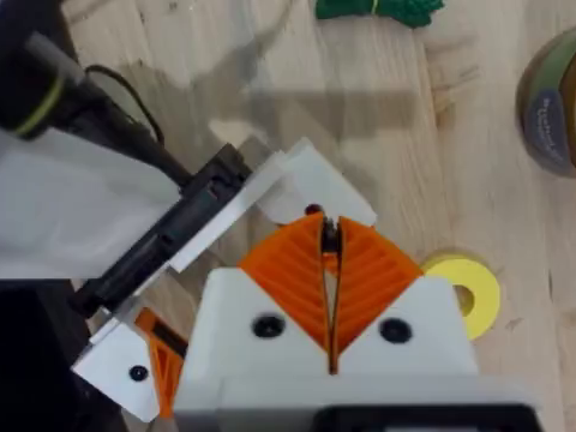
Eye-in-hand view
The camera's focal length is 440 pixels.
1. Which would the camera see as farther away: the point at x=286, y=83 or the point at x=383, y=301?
the point at x=286, y=83
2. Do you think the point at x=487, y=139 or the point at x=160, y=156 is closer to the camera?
the point at x=160, y=156
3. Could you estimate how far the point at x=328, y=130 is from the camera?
0.39 m
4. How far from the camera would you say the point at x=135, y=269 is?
0.21 m
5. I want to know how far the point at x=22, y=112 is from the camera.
0.10 m
